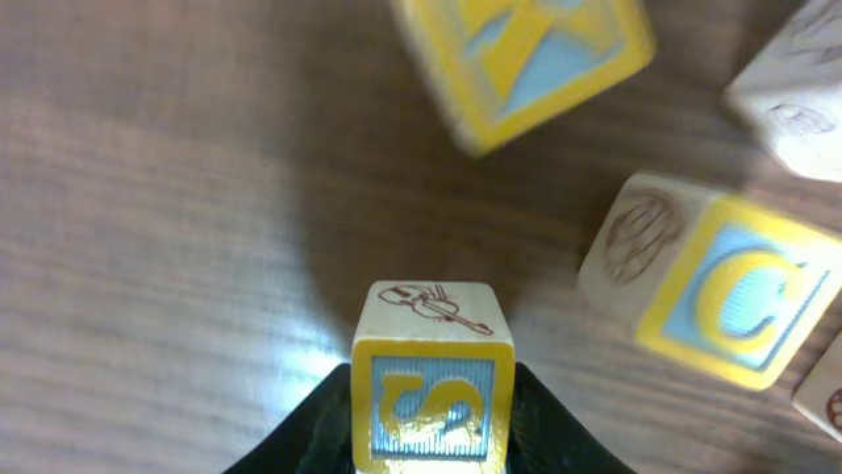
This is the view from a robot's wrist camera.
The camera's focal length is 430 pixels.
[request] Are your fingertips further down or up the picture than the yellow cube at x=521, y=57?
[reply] down
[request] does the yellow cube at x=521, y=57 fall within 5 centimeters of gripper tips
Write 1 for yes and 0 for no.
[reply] 0
